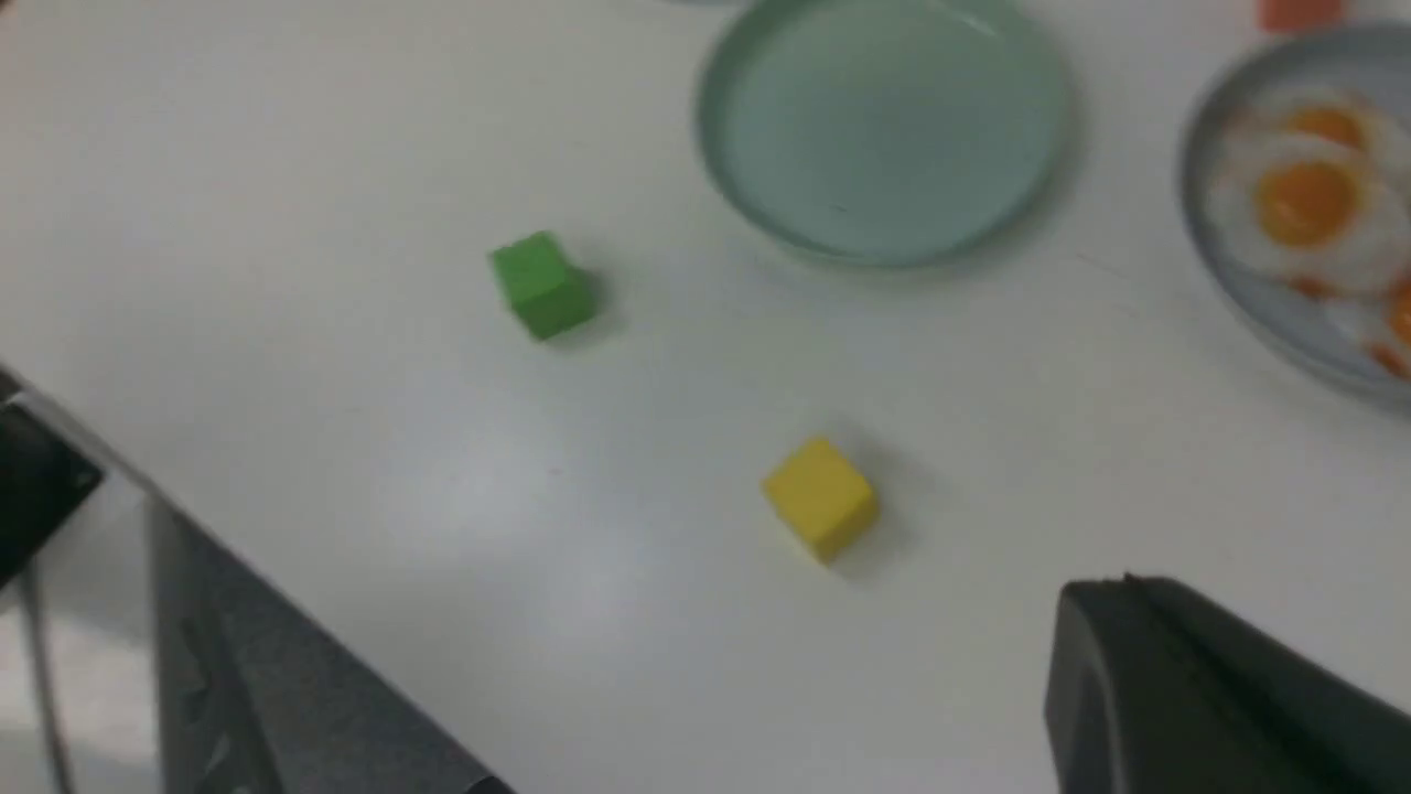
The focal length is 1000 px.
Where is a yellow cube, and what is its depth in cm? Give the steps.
Pixel: (818, 497)
Edges: (787, 456), (858, 538)
Size in the image = √((858 − 787)² + (538 − 456)²) = 108 px
Real size ≈ 4.8 cm
Distance = focal length × real size / size in the image = 1000 × 4.8 / 108 = 44.4 cm
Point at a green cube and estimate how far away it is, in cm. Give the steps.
Pixel: (539, 285)
Edges: (523, 239), (569, 330)
Size in the image = √((569 − 523)² + (330 − 239)²) = 102 px
Real size ≈ 5.0 cm
Distance = focal length × real size / size in the image = 1000 × 5.0 / 102 = 49.0 cm
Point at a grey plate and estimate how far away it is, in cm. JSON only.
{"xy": [1280, 324], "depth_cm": 45.0}
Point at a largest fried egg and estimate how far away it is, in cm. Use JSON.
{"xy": [1305, 204], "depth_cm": 45.2}
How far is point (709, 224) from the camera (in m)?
0.531
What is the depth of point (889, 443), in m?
0.463
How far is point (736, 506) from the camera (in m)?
0.464
